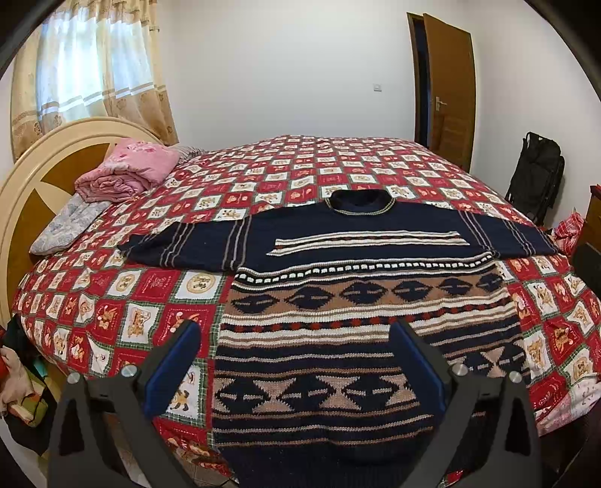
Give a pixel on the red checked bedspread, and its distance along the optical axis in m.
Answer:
(301, 165), 0.860 m

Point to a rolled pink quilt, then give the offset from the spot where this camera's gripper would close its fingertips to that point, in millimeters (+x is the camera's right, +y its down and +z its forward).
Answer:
(128, 171), offset (-784, -437, 695)

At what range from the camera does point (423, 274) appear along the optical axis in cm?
32.2

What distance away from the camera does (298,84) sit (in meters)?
1.81

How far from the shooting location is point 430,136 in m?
1.90

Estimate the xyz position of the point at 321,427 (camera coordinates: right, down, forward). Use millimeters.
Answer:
(30, 181, 193)

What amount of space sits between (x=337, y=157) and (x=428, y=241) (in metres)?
0.68

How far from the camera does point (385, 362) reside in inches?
9.23

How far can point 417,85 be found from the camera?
66.62 inches

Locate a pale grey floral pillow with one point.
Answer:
[64, 225]

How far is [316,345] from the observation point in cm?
26.0

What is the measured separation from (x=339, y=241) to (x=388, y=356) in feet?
0.76

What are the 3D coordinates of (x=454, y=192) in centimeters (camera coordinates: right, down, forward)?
(51.5, -20.5, 58.3)

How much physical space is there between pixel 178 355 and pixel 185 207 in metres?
0.68

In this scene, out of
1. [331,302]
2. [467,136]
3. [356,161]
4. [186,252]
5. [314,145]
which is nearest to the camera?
[331,302]

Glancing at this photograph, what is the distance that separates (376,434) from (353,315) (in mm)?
155

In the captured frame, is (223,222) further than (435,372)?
Yes

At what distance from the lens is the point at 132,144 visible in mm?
1006

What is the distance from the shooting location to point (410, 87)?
1.75m

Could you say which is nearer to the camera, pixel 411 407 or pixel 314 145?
pixel 411 407
